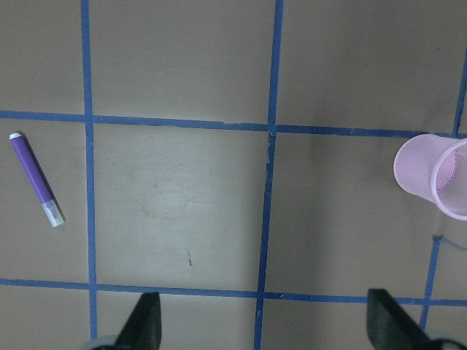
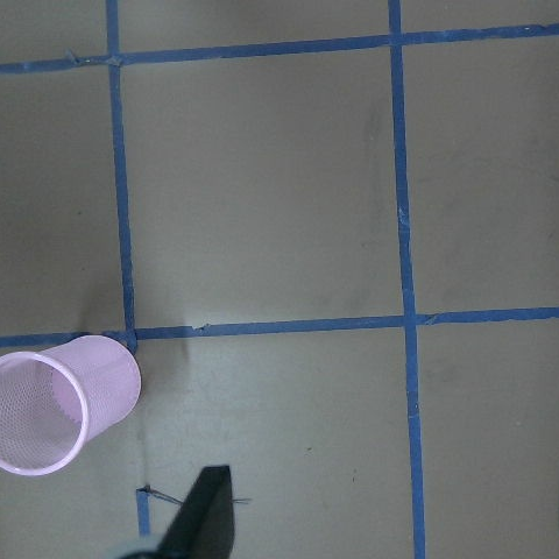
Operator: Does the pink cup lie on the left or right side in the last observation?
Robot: left
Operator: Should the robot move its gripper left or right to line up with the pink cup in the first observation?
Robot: right
